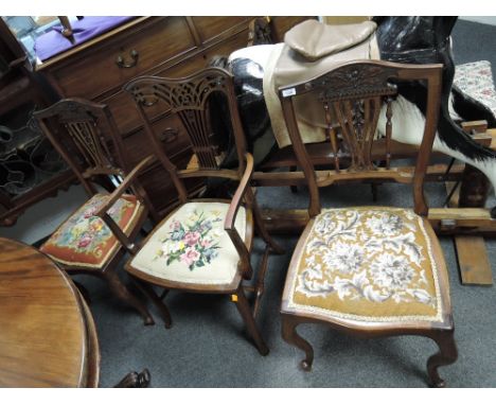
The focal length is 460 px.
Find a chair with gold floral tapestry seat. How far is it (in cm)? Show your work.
Location: (368, 239)
Edge pixels: (355, 60), (374, 334)
Size in pixels = √((374 - 355)² + (334 - 60)²) = 275 px
Actual size ≈ 80.6 cm
Distance from the camera = focal length × actual size / size in pixels = 460 × 80.6 / 275 = 134.8 cm
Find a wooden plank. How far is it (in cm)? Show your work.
Location: (471, 252)
Edge pixels: (449, 181), (480, 284)
Size in pixels = √((480 - 449)² + (284 - 181)²) = 108 px
Actual size ≈ 40.3 cm
Distance from the camera = focal length × actual size / size in pixels = 460 × 40.3 / 108 = 171.6 cm
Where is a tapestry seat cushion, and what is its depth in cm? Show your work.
Location: (366, 266)
Edge pixels: (291, 264), (442, 268)
Size in pixels = √((442 - 291)² + (268 - 264)²) = 151 px
Actual size ≈ 44.8 cm
Distance from the camera = focal length × actual size / size in pixels = 460 × 44.8 / 151 = 136.5 cm
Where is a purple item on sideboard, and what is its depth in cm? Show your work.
Location: (78, 32)
Edge pixels: (35, 50), (133, 17)
Size in pixels = √((133 - 35)² + (50 - 17)²) = 103 px
Actual size ≈ 41.3 cm
Distance from the camera = focal length × actual size / size in pixels = 460 × 41.3 / 103 = 184.4 cm
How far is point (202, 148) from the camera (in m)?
1.666
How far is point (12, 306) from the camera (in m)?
1.193
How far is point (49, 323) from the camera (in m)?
1.131
